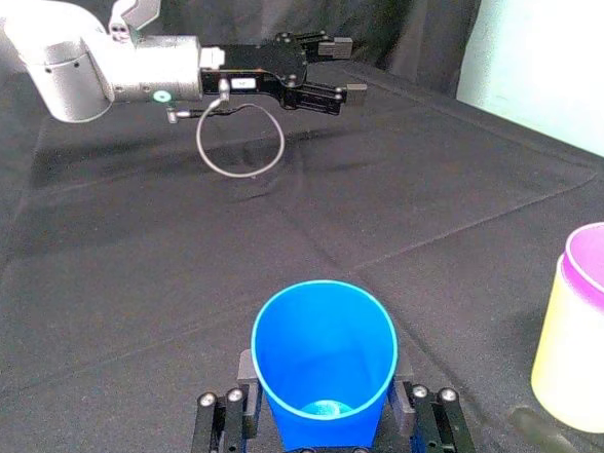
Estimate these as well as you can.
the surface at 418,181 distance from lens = 42.5 cm.
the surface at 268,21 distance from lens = 75.1 cm.
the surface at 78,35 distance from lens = 33.2 cm.
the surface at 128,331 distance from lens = 27.6 cm.
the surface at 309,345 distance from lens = 19.0 cm.
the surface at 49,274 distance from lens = 33.0 cm.
